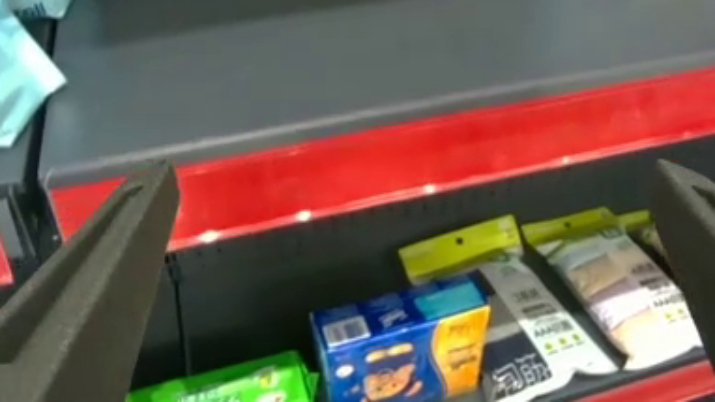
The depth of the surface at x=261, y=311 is 76.4cm.
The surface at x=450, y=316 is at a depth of 55.5cm.
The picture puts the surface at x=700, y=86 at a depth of 35.3cm.
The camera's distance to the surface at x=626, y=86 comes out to 34.0cm.
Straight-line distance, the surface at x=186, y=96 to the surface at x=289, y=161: 7.7cm.
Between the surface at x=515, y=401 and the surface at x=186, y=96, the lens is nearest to the surface at x=186, y=96.
